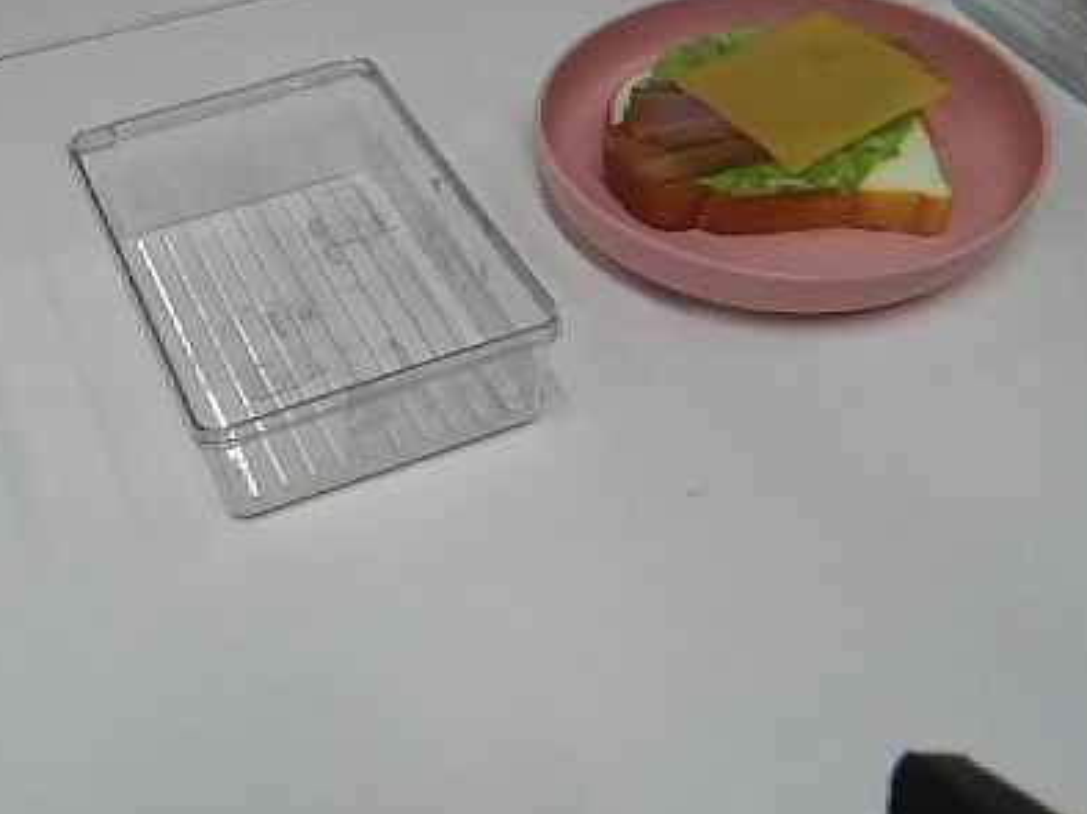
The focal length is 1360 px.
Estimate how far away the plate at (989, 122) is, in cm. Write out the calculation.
Actual span: about 20.4 cm
Edge pixels: (539, 150), (1049, 150)
Apparent span = 1049 - 539 = 510 px
Depth = focal length * actual span / apparent span = 1360 * 20.4 / 510 = 54.4 cm
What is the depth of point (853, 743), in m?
0.408
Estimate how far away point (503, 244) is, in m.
0.496
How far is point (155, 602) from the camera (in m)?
0.453
